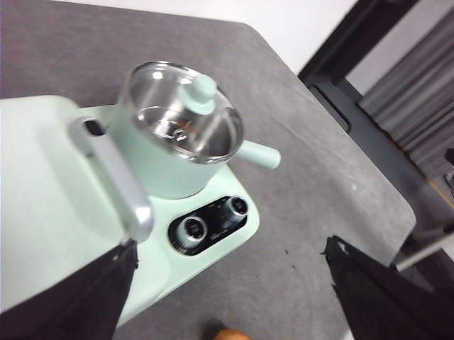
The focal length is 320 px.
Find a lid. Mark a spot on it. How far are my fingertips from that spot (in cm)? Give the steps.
Where the fingertips would meet: at (234, 247), depth ≈ 12.3 cm
Lid: at (181, 110), depth ≈ 38.1 cm
Ahead = object depth − fingertip depth = 38.1 − 12.3 = 25.8 cm
Right of the fingertips ≈ -6.1 cm
Down from the fingertips ≈ -10.1 cm
Total distance = √(ahead² + right² + down²) = √(25.8² + (-6.1)² + (-10.1)²) = 28.4 cm
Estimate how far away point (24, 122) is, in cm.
33.4
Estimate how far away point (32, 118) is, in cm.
34.1
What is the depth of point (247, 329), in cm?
42.3
